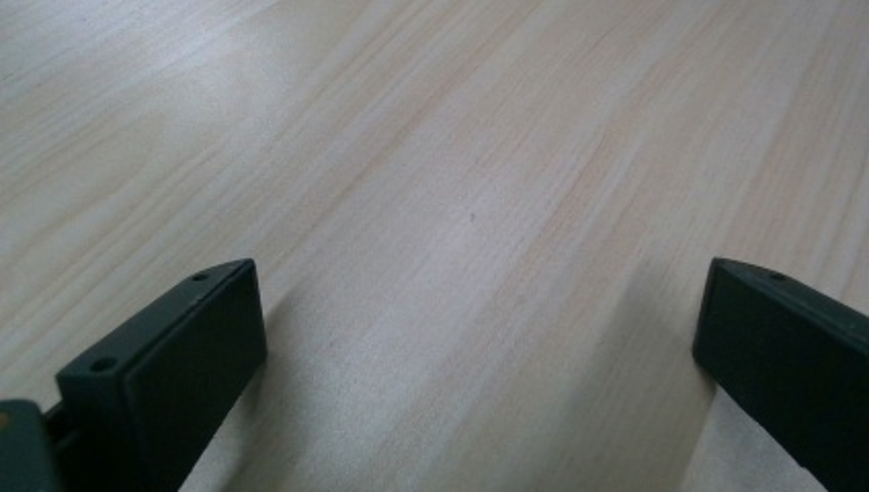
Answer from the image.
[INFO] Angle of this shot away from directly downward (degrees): 27
